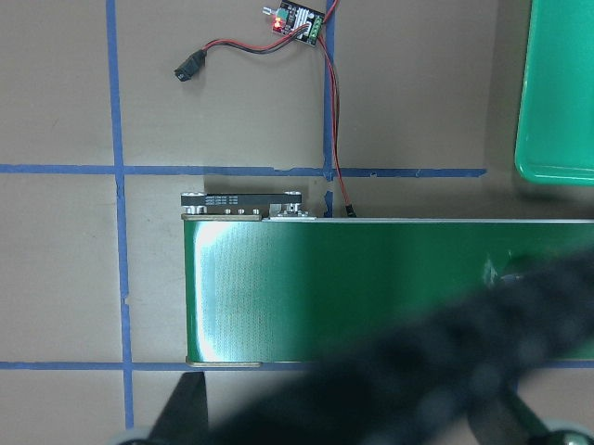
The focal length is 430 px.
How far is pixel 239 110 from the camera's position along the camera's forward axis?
1.596ft

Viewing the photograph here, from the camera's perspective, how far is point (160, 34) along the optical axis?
1.551 feet

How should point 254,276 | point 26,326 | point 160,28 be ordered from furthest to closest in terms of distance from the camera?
point 26,326 → point 160,28 → point 254,276

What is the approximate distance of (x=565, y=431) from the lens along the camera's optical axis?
0.102m

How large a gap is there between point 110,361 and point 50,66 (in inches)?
13.73

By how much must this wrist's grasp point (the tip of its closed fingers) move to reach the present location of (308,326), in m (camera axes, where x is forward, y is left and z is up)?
(0.288, 0.003, -0.050)

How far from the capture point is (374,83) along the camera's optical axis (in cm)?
48.6

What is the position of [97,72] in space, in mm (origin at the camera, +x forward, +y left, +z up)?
(478, 224, 169)

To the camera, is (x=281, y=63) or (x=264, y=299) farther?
(x=281, y=63)

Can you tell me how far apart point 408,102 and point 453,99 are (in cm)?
5.1

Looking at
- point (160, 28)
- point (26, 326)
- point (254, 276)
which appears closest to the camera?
point (254, 276)

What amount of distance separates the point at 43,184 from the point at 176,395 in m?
0.459

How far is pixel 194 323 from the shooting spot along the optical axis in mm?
445

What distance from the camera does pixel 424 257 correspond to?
0.443 metres

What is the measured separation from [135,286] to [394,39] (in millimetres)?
414

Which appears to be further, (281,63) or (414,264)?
(281,63)

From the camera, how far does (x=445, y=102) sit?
0.490 meters

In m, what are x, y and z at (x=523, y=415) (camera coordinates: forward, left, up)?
(0.111, -0.058, -0.050)

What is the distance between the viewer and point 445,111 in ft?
1.614

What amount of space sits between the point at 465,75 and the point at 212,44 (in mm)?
286

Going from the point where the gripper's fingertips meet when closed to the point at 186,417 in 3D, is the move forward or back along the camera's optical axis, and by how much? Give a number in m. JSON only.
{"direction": "back", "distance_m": 0.038}

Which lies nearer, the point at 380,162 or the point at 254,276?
the point at 254,276

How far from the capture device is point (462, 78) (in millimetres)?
487

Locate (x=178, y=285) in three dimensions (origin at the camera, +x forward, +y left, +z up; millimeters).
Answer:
(513, 144, -72)

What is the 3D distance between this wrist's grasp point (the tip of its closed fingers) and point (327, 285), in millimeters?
284

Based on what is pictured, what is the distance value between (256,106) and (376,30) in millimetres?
157

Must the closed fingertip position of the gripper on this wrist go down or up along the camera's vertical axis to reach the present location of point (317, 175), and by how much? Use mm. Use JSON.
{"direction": "up", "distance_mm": 114}
